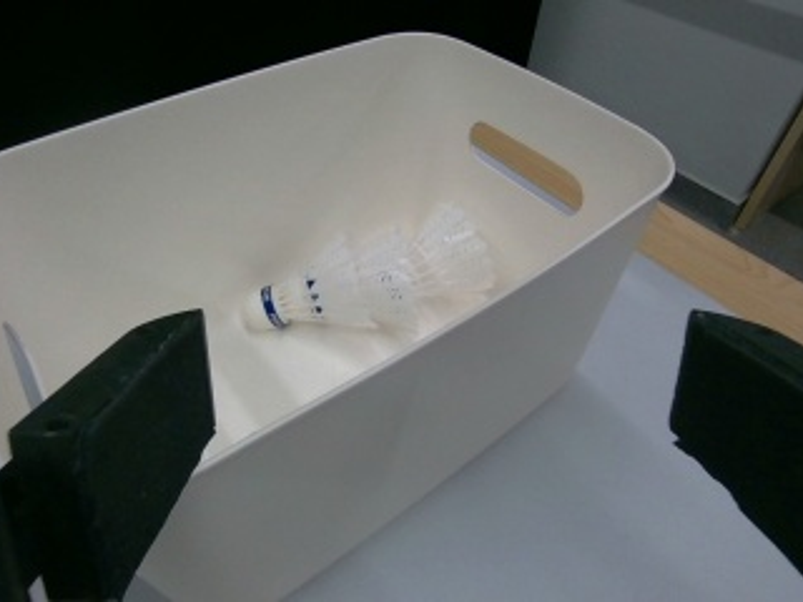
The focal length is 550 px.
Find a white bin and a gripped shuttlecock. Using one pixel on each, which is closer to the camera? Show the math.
White bin: pixel (119, 224), depth ≈ 26.7 cm
Gripped shuttlecock: pixel (362, 287), depth ≈ 31.9 cm
Depths: 26.7 < 31.9
Closer: white bin
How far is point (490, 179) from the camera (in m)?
0.330
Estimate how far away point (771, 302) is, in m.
0.395
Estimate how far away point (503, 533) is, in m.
0.263
